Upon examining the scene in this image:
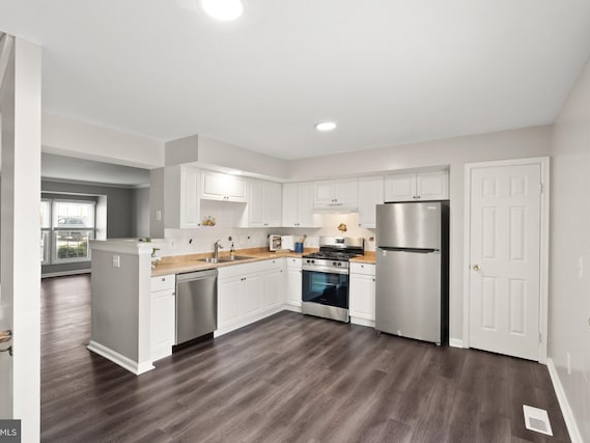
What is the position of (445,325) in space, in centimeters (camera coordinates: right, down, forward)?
(180, 125, 391)

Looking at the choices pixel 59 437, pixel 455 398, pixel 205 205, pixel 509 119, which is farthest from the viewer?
pixel 205 205

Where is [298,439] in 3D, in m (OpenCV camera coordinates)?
(0.02, 1.44, 2.10)

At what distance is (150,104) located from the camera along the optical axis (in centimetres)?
267

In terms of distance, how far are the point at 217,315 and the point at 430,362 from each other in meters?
2.41

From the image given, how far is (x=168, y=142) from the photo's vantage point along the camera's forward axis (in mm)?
3898

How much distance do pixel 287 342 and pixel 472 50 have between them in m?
3.25

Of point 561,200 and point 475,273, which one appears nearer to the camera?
point 561,200

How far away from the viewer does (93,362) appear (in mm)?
3132

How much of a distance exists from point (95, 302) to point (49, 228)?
19.3ft

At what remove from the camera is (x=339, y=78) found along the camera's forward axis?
2218mm

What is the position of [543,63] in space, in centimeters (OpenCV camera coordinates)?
(156, -99, 207)

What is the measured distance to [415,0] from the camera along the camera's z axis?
1455 millimetres

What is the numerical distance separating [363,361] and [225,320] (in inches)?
67.7

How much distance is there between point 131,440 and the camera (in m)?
2.03

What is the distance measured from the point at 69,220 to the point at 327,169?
7.43 m

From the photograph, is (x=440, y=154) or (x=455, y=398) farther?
(x=440, y=154)

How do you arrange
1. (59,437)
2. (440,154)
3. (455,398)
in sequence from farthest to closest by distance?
(440,154), (455,398), (59,437)

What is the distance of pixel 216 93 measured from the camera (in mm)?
2466

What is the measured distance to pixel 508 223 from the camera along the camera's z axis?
137 inches

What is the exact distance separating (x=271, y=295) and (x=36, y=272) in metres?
3.36

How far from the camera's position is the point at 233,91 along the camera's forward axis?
243cm
